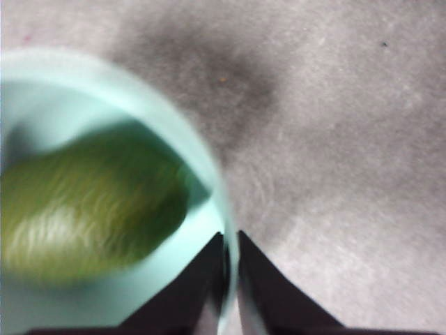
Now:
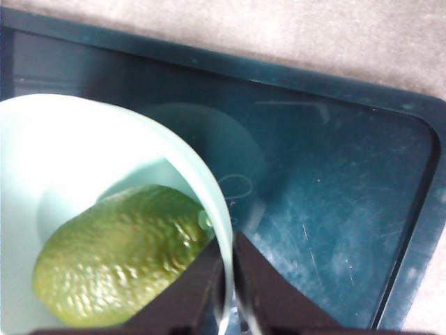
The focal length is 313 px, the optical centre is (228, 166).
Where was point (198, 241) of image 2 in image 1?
moved
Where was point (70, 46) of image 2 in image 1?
out of view
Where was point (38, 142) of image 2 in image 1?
out of view
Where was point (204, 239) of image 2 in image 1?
moved
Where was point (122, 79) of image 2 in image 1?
out of view
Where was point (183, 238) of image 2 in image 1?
moved
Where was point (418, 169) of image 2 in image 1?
out of view
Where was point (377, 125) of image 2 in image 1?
out of view
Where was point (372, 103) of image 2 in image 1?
out of view
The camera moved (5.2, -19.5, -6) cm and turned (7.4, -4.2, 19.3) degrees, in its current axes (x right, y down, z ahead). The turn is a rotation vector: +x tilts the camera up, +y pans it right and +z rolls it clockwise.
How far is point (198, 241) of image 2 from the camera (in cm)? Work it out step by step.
Match in image 1: it moved, so can't triangulate
Depth: about 12.5 cm
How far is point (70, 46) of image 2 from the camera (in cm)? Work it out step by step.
Match in image 1: out of view, so can't triangulate
Depth: about 16.7 cm
